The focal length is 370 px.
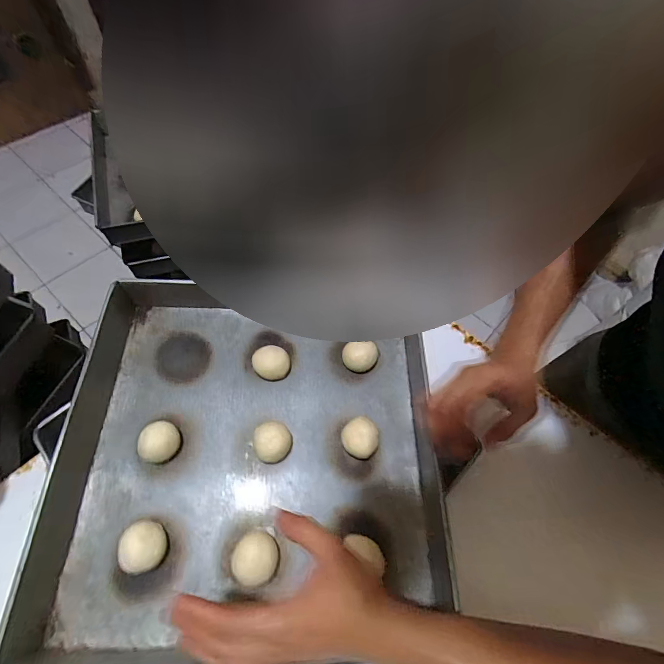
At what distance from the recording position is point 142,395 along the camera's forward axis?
0.47 meters

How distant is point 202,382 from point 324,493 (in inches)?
8.53

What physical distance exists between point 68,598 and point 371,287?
0.51m

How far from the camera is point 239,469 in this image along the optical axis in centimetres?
45.2

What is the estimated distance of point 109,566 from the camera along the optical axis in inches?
15.54

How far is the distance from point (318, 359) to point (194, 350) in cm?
17.4

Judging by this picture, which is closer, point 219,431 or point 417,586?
point 417,586

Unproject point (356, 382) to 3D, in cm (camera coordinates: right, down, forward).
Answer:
(3.5, 7.0, 51.1)

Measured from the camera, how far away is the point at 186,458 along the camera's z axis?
45.1 centimetres

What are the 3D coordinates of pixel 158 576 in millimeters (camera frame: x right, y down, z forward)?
(-185, 260, 389)

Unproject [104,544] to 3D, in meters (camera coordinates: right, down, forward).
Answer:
(-0.252, 0.235, 0.404)

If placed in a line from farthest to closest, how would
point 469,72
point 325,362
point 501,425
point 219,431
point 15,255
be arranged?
1. point 15,255
2. point 469,72
3. point 325,362
4. point 219,431
5. point 501,425

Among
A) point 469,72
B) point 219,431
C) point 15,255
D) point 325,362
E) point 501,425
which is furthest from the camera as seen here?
point 15,255

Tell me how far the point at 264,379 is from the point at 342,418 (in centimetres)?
11.9

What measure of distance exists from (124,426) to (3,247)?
141.8 cm

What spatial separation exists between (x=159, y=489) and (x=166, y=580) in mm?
93

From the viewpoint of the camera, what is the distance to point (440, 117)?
83.3 centimetres

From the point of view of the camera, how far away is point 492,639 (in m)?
0.28

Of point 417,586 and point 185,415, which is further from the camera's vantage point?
point 185,415

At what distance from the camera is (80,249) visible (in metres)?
1.52

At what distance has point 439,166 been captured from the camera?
1.00 m

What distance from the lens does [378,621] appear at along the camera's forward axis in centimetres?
28.0

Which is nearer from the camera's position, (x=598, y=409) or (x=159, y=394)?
(x=159, y=394)
